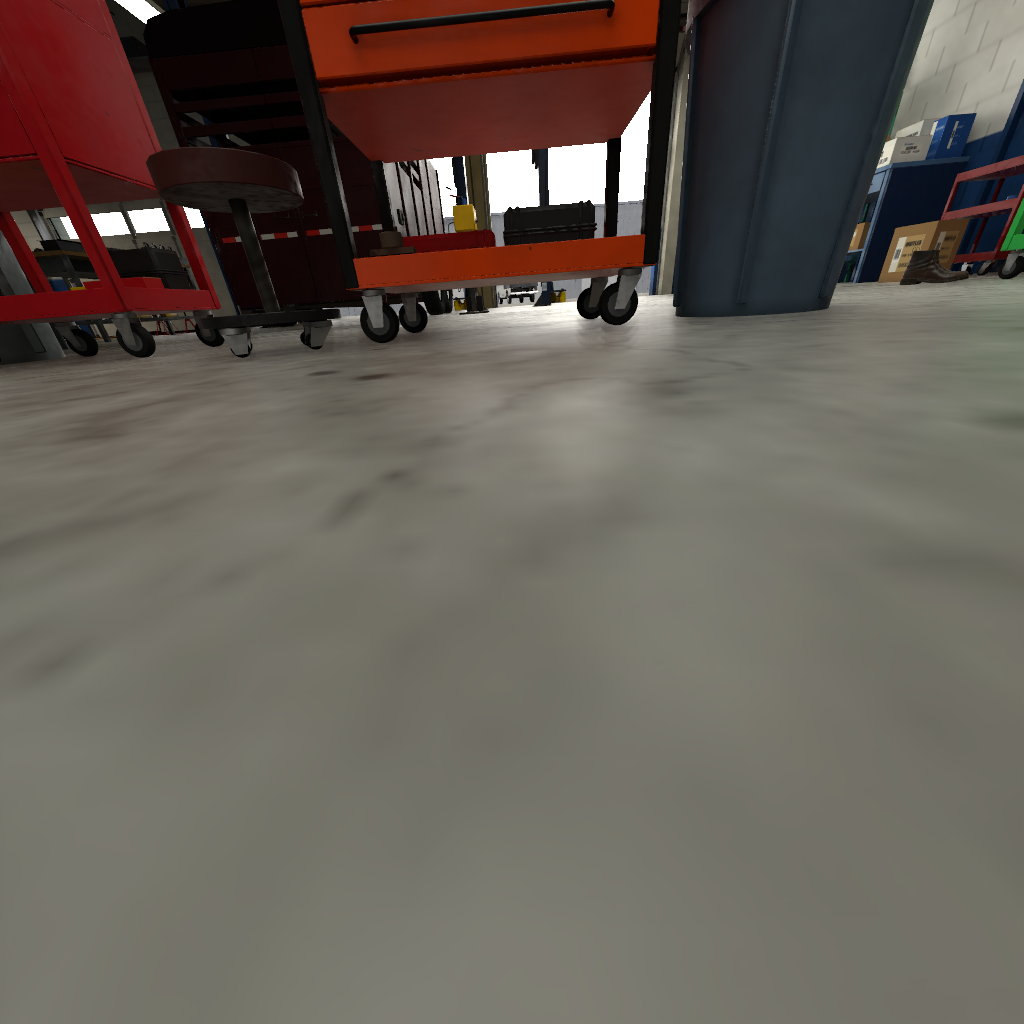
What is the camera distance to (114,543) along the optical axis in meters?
0.17

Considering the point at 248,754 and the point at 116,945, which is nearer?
the point at 116,945

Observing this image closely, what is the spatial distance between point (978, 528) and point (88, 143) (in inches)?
82.23

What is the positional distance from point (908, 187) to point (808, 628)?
244.84 inches

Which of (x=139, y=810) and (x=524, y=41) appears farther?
(x=524, y=41)

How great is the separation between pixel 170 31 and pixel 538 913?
5711 mm

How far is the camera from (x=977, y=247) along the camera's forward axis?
3744 mm

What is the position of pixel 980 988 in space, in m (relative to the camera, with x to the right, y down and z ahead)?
(0.060, 0.061, 0.049)

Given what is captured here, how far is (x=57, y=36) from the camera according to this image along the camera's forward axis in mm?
1098

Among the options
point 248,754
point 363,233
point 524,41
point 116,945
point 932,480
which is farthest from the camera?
point 363,233

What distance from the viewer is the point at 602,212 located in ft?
95.60

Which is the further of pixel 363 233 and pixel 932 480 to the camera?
pixel 363 233

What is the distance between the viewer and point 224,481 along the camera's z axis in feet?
0.75

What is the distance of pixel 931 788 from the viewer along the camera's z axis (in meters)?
0.07

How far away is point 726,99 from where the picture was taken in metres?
0.94

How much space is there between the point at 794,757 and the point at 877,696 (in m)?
0.03

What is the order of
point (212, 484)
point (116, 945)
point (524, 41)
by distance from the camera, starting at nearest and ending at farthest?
1. point (116, 945)
2. point (212, 484)
3. point (524, 41)

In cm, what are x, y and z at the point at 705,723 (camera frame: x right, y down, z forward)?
(4.1, 4.5, 8.1)

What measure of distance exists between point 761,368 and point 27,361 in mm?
2692

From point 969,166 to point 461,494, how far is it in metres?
6.59

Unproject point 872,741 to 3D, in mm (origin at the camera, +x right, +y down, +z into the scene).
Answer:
(71, 45, 76)

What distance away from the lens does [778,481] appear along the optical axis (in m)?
0.18

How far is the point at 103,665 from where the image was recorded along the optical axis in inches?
4.23
